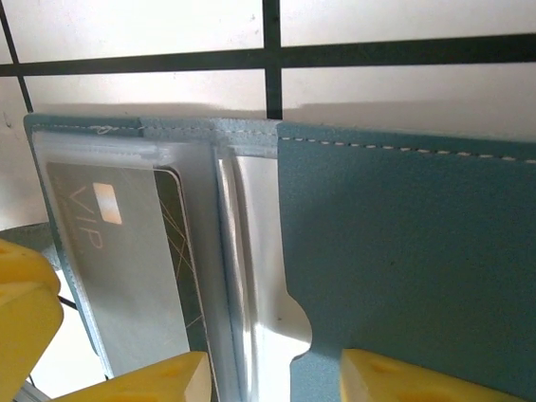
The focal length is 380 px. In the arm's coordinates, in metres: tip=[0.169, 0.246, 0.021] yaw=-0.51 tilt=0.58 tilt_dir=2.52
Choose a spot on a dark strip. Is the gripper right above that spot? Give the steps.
Dark strip: at (11, 51)
Going straight down, the gripper lands at: (290, 352)
Error right in the image: about -0.106 m
Error up in the image: about 0.076 m
Image right, in the arm's axes = (cos(yaw), sin(yaw)) = (cos(-0.51), sin(-0.51)) = (0.873, -0.488)
Image up, in the arm's axes = (-sin(yaw), cos(yaw)) = (0.488, 0.873)
Move = error right * image right + error up * image up = -0.106 * (0.873, -0.488) + 0.076 * (0.488, 0.873) = (-0.055, 0.118) m
Goal = tip + move = (0.169, 0.246) + (-0.055, 0.118) = (0.114, 0.364) m
Distance to move = sqrt((-0.055)^2 + 0.118^2) = 0.130 m
Lined up (within 0.02 m)? 0.130 >= 0.02, so no
